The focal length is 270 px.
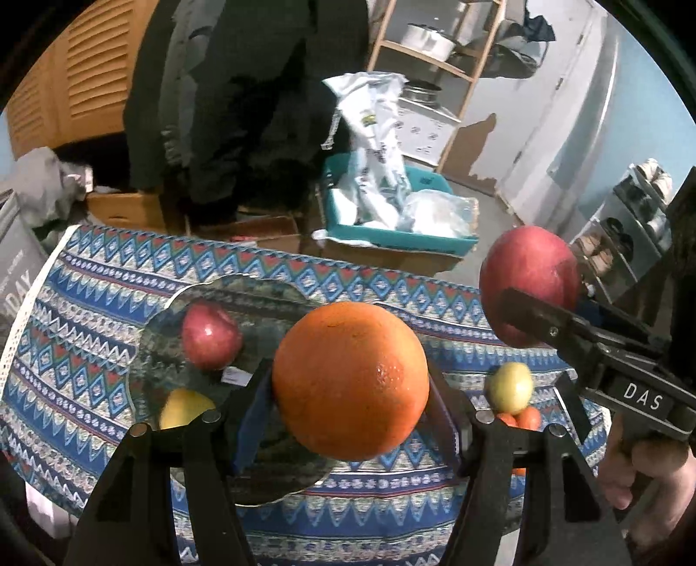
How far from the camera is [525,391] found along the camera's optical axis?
294 millimetres

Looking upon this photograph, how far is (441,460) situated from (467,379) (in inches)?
5.17

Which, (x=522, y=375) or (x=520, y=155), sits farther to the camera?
(x=520, y=155)

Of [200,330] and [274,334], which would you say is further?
[274,334]

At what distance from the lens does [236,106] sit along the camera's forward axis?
0.349m

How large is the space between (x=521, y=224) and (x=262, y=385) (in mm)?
1982

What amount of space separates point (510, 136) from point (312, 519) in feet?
6.663

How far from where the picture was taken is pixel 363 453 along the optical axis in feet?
0.274

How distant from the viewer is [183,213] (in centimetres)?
72.8

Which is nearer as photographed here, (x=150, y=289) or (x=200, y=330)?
(x=200, y=330)

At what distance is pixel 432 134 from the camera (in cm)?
62.6

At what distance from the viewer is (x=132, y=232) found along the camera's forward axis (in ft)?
1.033

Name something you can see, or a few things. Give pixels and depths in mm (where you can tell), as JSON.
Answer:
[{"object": "yellow-green fruit", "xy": [510, 387], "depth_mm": 302}, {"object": "dark glass plate", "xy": [270, 301]}, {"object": "yellow fruit", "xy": [185, 409], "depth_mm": 194}, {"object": "small red apple", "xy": [209, 330], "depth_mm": 239}]

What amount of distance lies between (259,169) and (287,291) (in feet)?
1.259

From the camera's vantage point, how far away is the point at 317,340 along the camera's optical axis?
92 mm

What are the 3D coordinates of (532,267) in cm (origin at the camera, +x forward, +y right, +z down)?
(11.8, 10.0, -1.4)

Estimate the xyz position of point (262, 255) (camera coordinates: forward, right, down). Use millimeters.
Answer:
(359, -117, -53)

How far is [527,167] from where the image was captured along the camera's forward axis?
4.539ft
